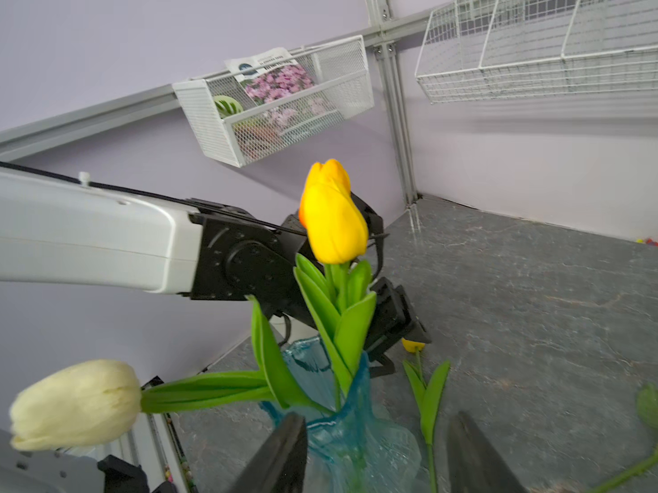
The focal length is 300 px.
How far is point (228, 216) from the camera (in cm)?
20.5
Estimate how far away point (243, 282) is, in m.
0.201
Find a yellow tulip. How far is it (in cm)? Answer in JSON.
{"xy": [331, 218], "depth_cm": 16.0}
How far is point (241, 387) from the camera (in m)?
0.203
